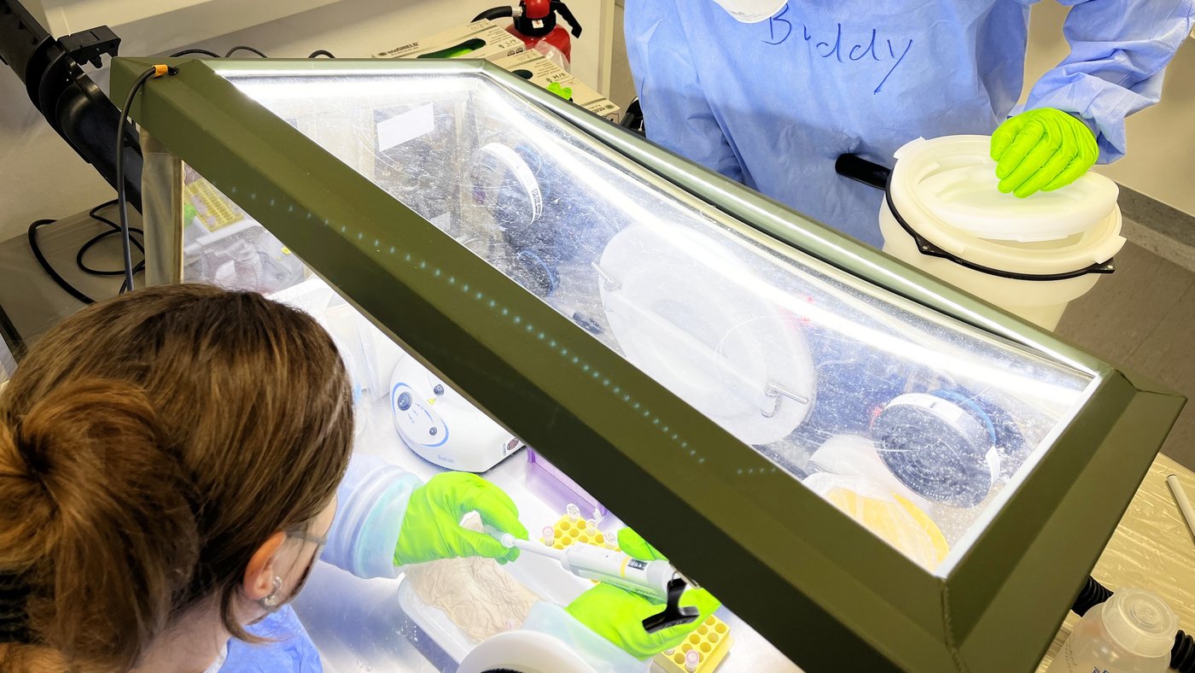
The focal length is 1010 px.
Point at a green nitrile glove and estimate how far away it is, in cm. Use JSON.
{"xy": [636, 609], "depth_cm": 102.0}
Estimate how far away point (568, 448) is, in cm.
78.3
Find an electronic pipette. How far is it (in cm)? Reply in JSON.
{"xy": [617, 574], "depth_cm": 102.2}
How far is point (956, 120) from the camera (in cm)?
161.3
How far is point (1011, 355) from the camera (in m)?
0.987
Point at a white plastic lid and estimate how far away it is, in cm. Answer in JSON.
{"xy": [980, 200], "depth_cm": 123.5}
